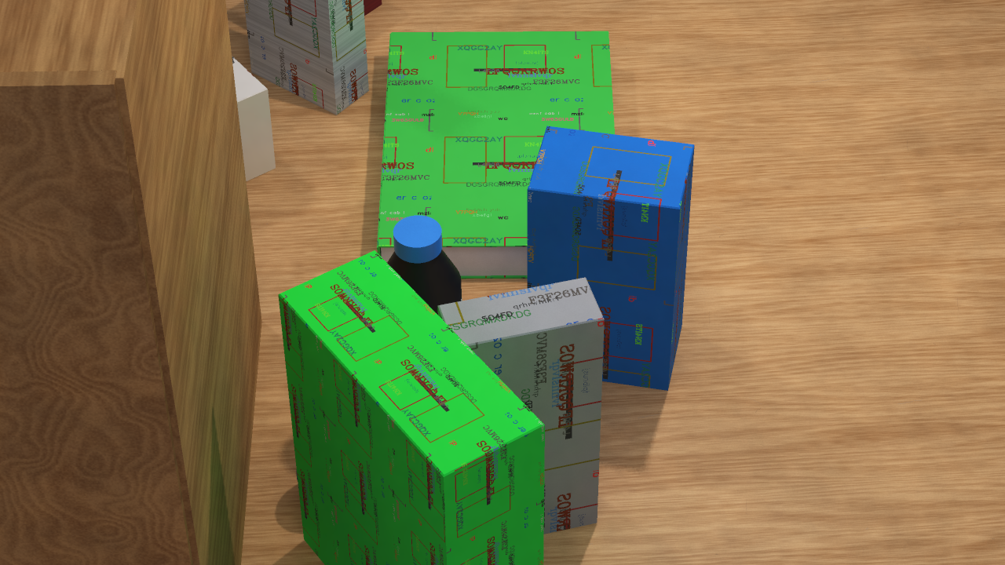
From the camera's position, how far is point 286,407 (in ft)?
4.703

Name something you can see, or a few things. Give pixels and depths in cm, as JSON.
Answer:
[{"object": "book", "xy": [482, 133], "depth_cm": 159.1}]

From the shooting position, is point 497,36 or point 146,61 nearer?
point 146,61

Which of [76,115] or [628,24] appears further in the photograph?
[628,24]

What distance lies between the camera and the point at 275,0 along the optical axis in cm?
162.3

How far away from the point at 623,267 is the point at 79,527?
16.29 inches

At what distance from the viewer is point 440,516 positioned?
3.722 ft

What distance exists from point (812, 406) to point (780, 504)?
0.295 feet

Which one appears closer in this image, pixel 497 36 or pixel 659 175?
pixel 659 175

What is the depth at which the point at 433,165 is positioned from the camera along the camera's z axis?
1.565 metres

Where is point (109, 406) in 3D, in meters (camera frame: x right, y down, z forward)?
(-0.189, 0.060, 1.054)

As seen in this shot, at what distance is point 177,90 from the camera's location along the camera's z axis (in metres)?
1.090

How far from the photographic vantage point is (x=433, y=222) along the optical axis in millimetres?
1356

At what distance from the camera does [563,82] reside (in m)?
1.635

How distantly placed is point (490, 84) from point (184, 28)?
20.97 inches

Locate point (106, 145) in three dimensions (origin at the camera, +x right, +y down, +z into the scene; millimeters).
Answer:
(-171, -59, 943)

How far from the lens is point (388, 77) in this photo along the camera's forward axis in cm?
164.2

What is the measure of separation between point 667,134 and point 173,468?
0.655 m
